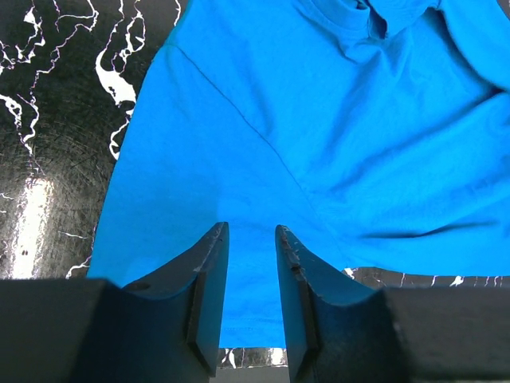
Q: In order to align with the sleeve at <195, 167>, should the arm translate left or right?
A: left
Q: In order to align with the teal-blue t-shirt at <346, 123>, should the arm translate left or right?
A: right
Q: Estimate depth: the sleeve at <195, 167>. I need it in m. Roughly is fine.
A: 0.21
Q: would 0.3 meters of forward travel leave the gripper short of the teal-blue t-shirt
A: nope
